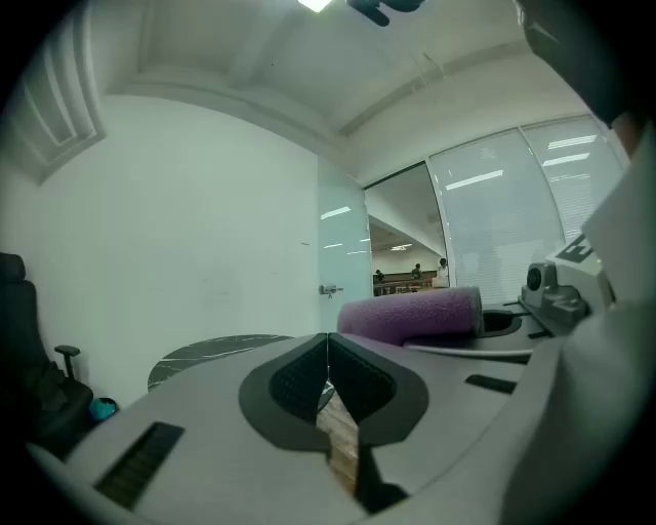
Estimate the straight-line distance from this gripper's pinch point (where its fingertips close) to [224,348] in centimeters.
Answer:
88.8

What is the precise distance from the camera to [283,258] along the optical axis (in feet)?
3.929

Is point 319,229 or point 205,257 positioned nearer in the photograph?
point 205,257

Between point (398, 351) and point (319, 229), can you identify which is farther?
point (319, 229)

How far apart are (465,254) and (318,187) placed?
5.162 feet

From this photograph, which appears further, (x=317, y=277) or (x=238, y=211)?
(x=317, y=277)

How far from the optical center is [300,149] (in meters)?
1.443

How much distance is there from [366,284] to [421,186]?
1612mm

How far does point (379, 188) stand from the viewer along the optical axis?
2191 mm

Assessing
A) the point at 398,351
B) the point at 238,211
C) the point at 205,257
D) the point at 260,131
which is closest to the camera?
the point at 398,351

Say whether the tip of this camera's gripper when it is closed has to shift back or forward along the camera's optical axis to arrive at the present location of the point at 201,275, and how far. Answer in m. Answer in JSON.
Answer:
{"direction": "forward", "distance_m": 0.695}

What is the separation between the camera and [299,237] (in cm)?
131.7

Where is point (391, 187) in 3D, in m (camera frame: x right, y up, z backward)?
(0.981, 1.128, -2.147)

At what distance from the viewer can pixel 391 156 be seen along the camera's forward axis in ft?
5.566

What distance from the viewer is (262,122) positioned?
1.256m

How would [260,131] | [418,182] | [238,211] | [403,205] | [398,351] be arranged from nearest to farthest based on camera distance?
1. [398,351]
2. [238,211]
3. [260,131]
4. [418,182]
5. [403,205]

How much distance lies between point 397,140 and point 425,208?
3.641 ft

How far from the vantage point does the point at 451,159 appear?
1161mm

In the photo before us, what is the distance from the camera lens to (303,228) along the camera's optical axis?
4.460 feet

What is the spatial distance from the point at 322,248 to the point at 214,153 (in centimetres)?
121.1

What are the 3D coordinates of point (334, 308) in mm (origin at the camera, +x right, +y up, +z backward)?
(70, -444, -1398)

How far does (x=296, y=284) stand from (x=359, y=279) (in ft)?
2.475

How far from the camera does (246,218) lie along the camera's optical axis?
40.89 inches

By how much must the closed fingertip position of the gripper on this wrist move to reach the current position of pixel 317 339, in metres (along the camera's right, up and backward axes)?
(-0.014, 0.001, 0.014)

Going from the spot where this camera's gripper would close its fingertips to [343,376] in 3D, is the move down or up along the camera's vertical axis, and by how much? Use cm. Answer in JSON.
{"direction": "down", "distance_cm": 2.1}

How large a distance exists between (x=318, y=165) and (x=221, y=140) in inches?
39.30

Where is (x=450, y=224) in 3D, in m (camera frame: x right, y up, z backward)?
(1.167, 0.345, -1.217)
